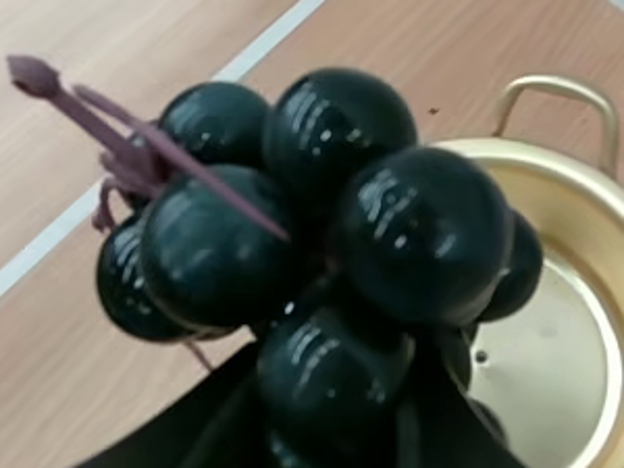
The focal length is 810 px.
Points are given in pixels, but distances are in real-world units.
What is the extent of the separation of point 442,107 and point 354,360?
0.341 m

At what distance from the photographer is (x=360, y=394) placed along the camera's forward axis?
3.97 inches

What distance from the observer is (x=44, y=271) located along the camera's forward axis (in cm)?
44.2

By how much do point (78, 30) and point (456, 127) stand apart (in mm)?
238

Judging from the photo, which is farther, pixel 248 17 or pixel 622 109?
pixel 248 17

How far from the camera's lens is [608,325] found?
1.100 ft

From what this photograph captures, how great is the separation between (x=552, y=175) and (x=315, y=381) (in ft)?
0.809

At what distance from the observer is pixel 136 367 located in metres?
0.412

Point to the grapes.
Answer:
[317,238]

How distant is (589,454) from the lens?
1.027 ft

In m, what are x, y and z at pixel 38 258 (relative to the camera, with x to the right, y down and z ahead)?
(-0.139, 0.012, 0.445)

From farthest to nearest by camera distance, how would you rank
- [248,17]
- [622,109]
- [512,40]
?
[248,17] → [512,40] → [622,109]

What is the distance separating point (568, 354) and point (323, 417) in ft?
0.896

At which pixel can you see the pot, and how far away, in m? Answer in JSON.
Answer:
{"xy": [591, 315], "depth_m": 0.348}

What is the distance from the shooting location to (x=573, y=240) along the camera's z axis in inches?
12.73

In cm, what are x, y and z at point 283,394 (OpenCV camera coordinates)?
(-0.3, 1.9, 10.2)

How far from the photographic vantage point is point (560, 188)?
322mm

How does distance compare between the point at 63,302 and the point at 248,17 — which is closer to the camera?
the point at 63,302

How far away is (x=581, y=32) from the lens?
424 millimetres
